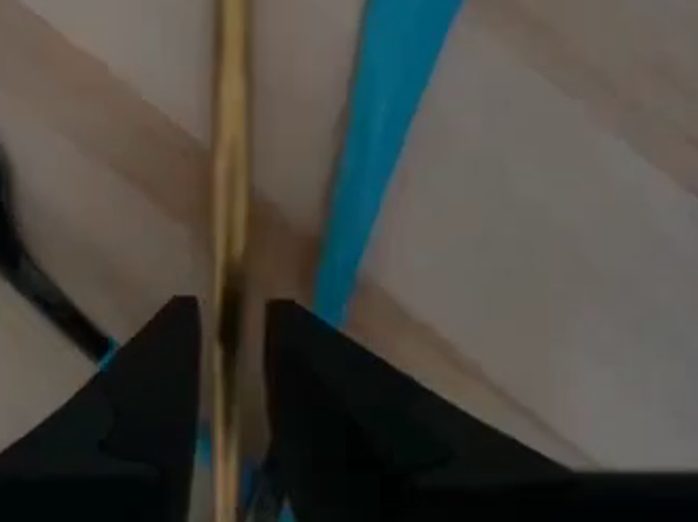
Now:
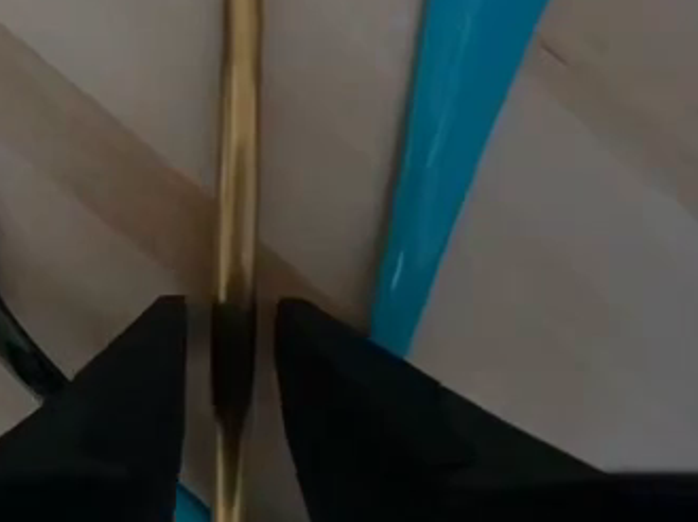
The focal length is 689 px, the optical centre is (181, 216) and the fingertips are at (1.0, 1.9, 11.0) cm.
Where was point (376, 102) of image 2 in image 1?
[340, 52]
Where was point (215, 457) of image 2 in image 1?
[213, 378]
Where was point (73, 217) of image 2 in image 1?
[86, 170]
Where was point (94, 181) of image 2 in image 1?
[103, 137]
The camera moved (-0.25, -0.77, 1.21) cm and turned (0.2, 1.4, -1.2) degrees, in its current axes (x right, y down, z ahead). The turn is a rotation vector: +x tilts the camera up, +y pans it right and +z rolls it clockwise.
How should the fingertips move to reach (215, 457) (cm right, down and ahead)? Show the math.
In image 1: (213, 378)
Lens distortion: small
Corrected for the turn = (213, 378) rotated by (-0.2, -1.4, 1.2) degrees = (193, 381)
Parallax in y = 381 - 457 = -76 px
Pixels from centre = 381 - 216 = 165 px
Depth = (focal length * move down - pixels from centre * move ahead) / parallax = (689 * (-0.77) - 165 * 1.21) / (-76) = (-530.53 - 199.65) / (-76) = -730.18 / (-76) = 9.6 cm
Right of the camera = (x - centre x) * depth / focal length = (215 - 181) * 9.6 / 689 = 0.5 cm
Down from the camera = (y - centre y) * depth / focal length = (457 - 216) * 9.6 / 689 = 3.4 cm
From the fingertips = (right, down, depth) - fingertips = (0.5, 3.4, 9.6) - (1.0, 1.9, 11.0) = (-0.5, 1.5, -1.4) cm
Would the fingertips close on that exact spot? yes
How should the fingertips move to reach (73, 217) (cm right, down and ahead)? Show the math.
In image 1: (86, 170)
Lens distortion: small
Corrected for the turn = (86, 170) rotated by (-0.2, -1.4, 1.2) degrees = (70, 170)
Parallax in y = 170 - 217 = -47 px
Pixels from centre = 170 - 216 = -46 px
Depth = (focal length * move down - pixels from centre * move ahead) / parallax = (689 * (-0.77) - (-46) * 1.21) / (-47) = (-530.53 - (-55.66)) / (-47) = -474.87 / (-47) = 10.1 cm
Right of the camera = (x - centre x) * depth / focal length = (73 - 181) * 10.1 / 689 = -1.6 cm
Down from the camera = (y - centre y) * depth / focal length = (217 - 216) * 10.1 / 689 = 0.0 cm
From the fingertips = (right, down, depth) - fingertips = (-1.6, 0.0, 10.1) - (1.0, 1.9, 11.0) = (-2.6, -1.9, -0.9) cm
Would the fingertips close on that exact spot? no
